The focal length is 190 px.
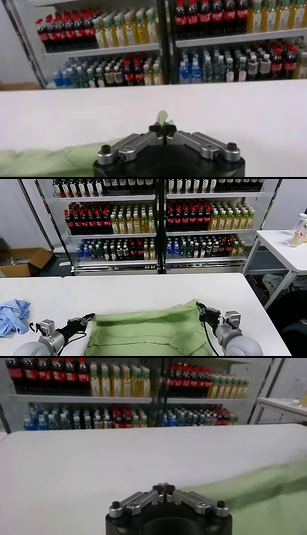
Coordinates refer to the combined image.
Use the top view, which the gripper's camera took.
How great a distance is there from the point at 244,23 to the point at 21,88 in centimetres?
257.8

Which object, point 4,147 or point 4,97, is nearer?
point 4,147

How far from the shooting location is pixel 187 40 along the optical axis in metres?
1.170

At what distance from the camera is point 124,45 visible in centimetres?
128.7

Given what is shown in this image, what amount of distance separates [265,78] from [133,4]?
3.493 feet

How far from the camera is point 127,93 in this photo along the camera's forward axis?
1.849 feet

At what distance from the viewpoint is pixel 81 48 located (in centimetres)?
135.5

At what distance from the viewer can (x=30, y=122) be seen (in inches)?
19.75

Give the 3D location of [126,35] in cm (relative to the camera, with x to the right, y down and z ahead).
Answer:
(-17.6, -35.0, 126.1)

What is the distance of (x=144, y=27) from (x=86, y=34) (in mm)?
410

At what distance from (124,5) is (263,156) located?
1416 mm

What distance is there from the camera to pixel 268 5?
104.4 cm

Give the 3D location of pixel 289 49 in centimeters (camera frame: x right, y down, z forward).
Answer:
(82.7, -23.1, 113.3)

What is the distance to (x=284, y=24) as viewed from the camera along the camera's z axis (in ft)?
3.493

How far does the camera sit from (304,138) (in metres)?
0.331

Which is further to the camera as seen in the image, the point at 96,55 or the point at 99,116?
the point at 96,55

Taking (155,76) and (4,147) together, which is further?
(155,76)
